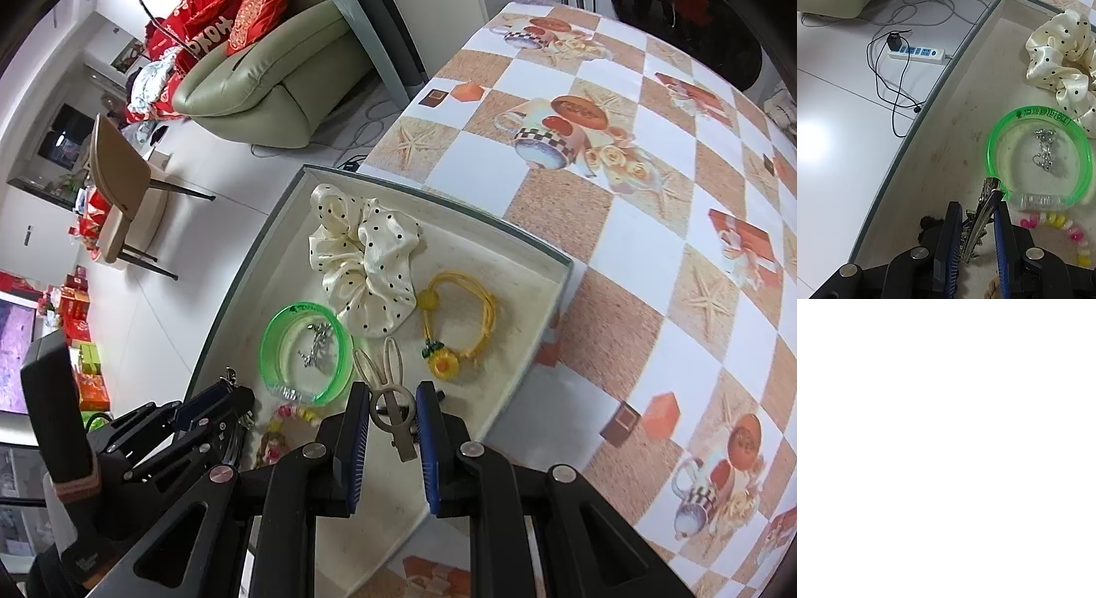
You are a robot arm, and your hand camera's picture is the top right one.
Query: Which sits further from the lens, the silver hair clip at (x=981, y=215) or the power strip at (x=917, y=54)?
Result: The power strip is farther.
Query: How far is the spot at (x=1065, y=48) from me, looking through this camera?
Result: Estimated at 14.7cm.
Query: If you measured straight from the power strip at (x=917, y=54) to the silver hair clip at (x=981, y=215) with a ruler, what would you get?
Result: It comes to 83.2cm.
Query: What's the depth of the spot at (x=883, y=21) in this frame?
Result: Roughly 93.2cm from the viewpoint.
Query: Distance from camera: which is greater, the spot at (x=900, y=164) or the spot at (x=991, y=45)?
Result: The spot at (x=991, y=45) is farther.
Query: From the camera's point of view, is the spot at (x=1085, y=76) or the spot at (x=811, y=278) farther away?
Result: It would be the spot at (x=811, y=278).
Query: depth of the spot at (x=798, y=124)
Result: 83.1cm from the camera.
